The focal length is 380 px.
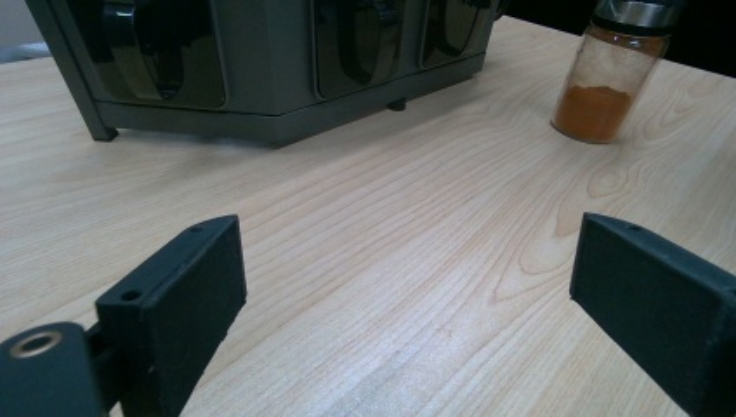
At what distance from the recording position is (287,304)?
0.155 m

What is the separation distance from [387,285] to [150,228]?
11.9cm

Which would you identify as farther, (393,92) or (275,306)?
(393,92)

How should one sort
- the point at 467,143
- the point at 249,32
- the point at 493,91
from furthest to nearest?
the point at 493,91 → the point at 467,143 → the point at 249,32

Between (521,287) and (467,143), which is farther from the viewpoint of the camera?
(467,143)

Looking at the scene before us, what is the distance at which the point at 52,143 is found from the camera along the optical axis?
234 mm

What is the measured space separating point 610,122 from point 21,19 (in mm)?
1596

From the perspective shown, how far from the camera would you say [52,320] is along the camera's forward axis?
14.0cm

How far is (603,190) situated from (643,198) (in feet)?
0.077

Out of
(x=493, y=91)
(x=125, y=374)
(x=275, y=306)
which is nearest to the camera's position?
(x=125, y=374)

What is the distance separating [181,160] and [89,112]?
0.200 ft

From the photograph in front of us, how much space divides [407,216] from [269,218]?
0.072 metres

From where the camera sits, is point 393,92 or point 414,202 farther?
point 393,92

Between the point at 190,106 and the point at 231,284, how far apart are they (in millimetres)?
171

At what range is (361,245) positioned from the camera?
0.602 ft

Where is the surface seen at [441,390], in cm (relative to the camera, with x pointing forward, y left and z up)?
(13.2, -2.6, -6.3)

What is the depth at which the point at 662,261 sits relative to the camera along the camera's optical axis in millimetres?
70

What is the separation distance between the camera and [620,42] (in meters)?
0.239

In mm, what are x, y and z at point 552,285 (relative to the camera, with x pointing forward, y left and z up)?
(172, -85, -35)

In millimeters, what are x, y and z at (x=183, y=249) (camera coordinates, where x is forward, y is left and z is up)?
(75, 37, -8)

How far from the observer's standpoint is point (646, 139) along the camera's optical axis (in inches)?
11.46

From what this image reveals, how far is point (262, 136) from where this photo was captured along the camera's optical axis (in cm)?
23.2

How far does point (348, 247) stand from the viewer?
18.2cm
